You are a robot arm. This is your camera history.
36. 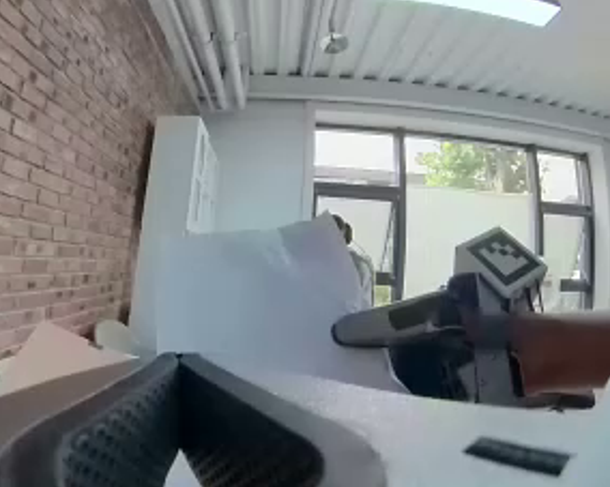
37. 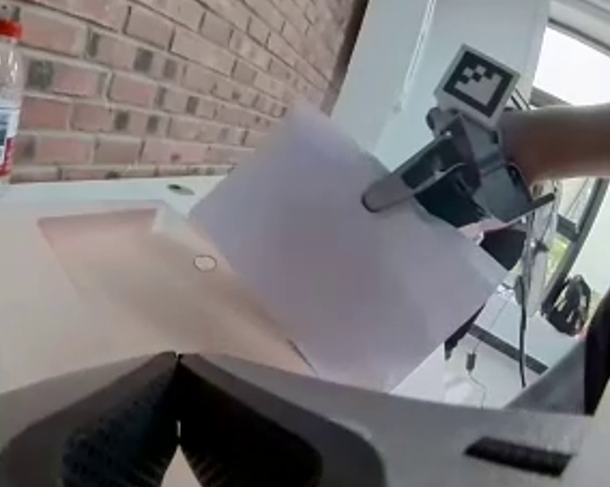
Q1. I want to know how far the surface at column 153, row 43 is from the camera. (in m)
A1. 0.47 m

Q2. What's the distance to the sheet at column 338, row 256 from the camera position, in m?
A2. 0.36 m

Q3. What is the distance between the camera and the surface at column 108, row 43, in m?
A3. 0.38 m

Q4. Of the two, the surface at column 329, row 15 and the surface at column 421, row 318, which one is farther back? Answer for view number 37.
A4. The surface at column 329, row 15

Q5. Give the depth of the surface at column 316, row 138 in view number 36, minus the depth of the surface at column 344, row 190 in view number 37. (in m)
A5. 3.10 m

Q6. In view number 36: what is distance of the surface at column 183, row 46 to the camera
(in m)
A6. 1.85 m

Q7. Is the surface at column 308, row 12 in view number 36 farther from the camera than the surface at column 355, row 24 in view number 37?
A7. Yep

